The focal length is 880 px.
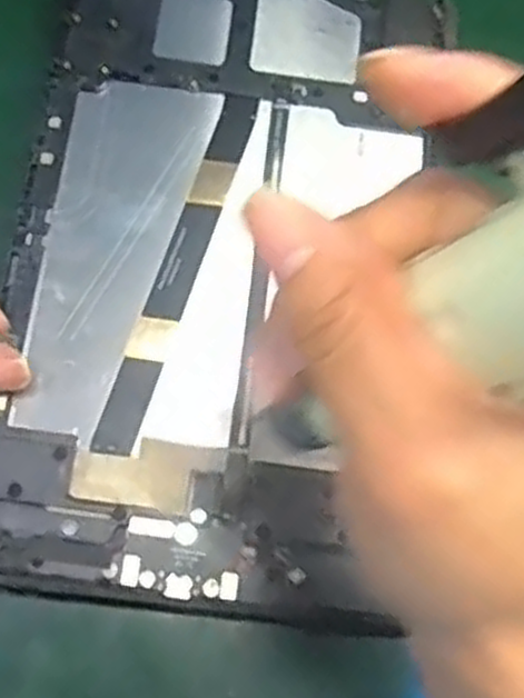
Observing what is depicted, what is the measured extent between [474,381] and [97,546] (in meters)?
0.166

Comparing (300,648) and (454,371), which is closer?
(454,371)

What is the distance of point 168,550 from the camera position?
0.921ft

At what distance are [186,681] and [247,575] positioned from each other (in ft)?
0.146

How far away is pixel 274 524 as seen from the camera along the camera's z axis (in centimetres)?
28.4

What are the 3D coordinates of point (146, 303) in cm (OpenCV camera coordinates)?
(-4.0, -1.6, 30.4)

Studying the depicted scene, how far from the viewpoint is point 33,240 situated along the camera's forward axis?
0.306 meters

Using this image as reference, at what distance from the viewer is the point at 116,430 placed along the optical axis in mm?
293

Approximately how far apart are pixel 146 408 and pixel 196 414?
0.017 meters

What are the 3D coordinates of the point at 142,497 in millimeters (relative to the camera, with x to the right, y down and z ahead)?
(-39, 47, 286)

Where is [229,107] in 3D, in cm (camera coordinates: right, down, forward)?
(-1.2, -9.2, 33.0)

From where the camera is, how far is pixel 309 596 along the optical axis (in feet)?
0.925

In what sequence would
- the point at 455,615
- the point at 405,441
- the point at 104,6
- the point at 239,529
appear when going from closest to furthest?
the point at 405,441 < the point at 455,615 < the point at 239,529 < the point at 104,6

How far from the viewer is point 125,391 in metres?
0.297

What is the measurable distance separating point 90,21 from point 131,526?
0.632 feet

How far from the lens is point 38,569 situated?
27.7cm

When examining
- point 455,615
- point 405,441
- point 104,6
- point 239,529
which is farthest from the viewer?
point 104,6

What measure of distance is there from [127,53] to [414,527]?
24.4 centimetres

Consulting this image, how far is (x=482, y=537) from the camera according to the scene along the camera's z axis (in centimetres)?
15.3

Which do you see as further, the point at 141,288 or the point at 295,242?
the point at 141,288

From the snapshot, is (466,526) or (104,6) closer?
(466,526)

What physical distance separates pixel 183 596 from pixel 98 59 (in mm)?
198

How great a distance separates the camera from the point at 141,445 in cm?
29.2
